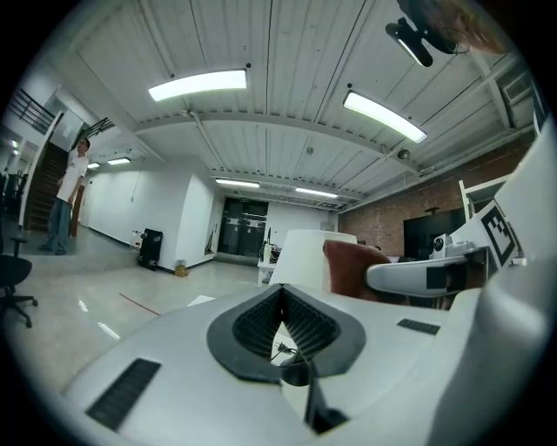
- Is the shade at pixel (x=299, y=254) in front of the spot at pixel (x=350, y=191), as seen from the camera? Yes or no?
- yes
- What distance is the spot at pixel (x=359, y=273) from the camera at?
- 0.12m
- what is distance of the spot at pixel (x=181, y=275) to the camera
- 2.29m
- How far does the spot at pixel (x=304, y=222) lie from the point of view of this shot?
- 4.65m
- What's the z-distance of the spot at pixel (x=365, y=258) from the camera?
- 0.12m
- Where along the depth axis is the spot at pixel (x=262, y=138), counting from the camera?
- 2.15m
